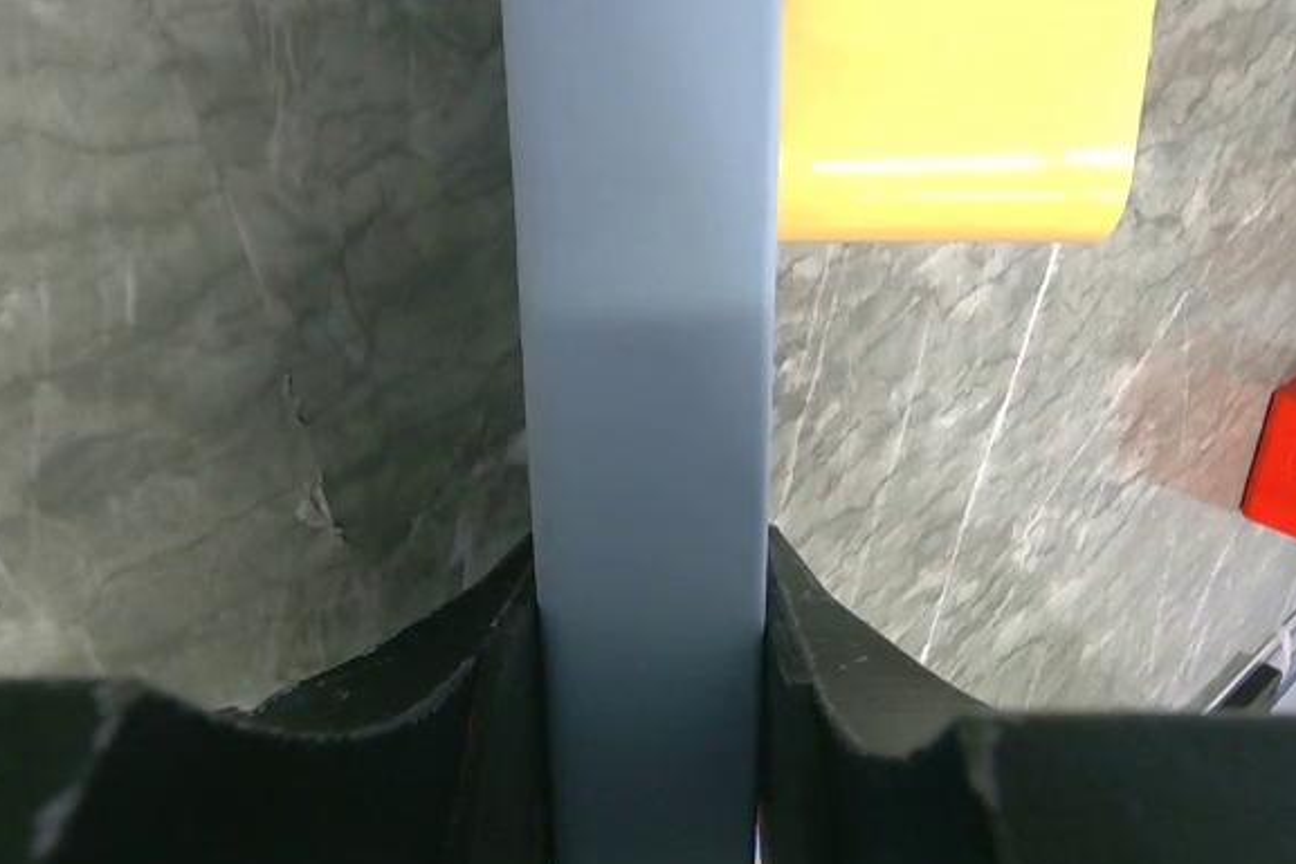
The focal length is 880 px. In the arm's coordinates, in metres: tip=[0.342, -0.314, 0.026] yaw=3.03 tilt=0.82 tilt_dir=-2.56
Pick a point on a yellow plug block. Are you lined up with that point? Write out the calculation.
Yellow plug block: at (964, 59)
Where the gripper would land, going straight down: (621, 508)
Gap right in the picture ≈ 0.017 m
Gap up in the picture ≈ 0.075 m
Picture right, in the arm's axes = (cos(yaw), sin(yaw)) = (cos(3.03), sin(3.03)) = (-0.994, 0.111)
Picture up, in the arm's axes = (-sin(yaw), cos(yaw)) = (-0.111, -0.994)
Move = gap right × picture right + gap up × picture up = 0.017 × (-0.994, 0.111) + 0.075 × (-0.111, -0.994) = (-0.025, -0.073) m
Goal = tip + move = (0.342, -0.314) + (-0.025, -0.073) = (0.317, -0.387) m
Distance to move = √((-0.025)² + (-0.073)²) = 0.077 m
Lined up (within 0.02 m)? 0.077 ≥ 0.02, so no
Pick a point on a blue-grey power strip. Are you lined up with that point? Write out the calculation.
Blue-grey power strip: at (650, 339)
Where the gripper would land, going straight down: (621, 508)
Gap right in the picture ≈ -0.027 m, after correcting for the viewing angle (in raw pixels, the point is right of the landing spot)
Gap up in the picture ≈ 0.048 m
Picture right, in the arm's axes = (cos(yaw), sin(yaw)) = (cos(3.03), sin(3.03)) = (-0.994, 0.111)
Picture up, in the arm's axes = (-sin(yaw), cos(yaw)) = (-0.111, -0.994)
Move = gap right × picture right + gap up × picture up = -0.027 × (-0.994, 0.111) + 0.048 × (-0.111, -0.994) = (0.022, -0.051) m
Goal = tip + move = (0.342, -0.314) + (0.022, -0.051) = (0.364, -0.365) m
Distance to move = √(0.022² + (-0.051)²) = 0.056 m
Lined up (within 0.02 m)? 0.056 ≥ 0.02, so no
